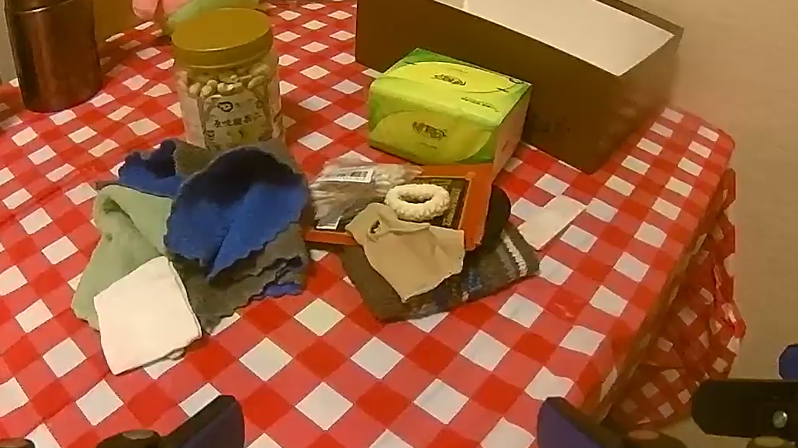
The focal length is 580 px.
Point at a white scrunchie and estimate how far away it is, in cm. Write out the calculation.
Pixel: (419, 201)
Endpoints: (385, 202), (452, 202)
Apparent span = 452 - 385 = 67 px
True span: about 5.3 cm
Depth = focal length * true span / apparent span = 580 * 5.3 / 67 = 45.9 cm
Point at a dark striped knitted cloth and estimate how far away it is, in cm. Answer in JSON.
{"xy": [484, 271], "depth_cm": 44.7}
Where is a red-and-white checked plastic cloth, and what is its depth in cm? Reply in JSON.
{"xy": [375, 395], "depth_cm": 37.8}
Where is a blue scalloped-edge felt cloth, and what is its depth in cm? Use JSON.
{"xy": [240, 217], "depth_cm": 43.7}
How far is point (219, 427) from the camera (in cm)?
11.6
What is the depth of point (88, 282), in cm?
40.8
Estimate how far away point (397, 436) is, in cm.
35.8
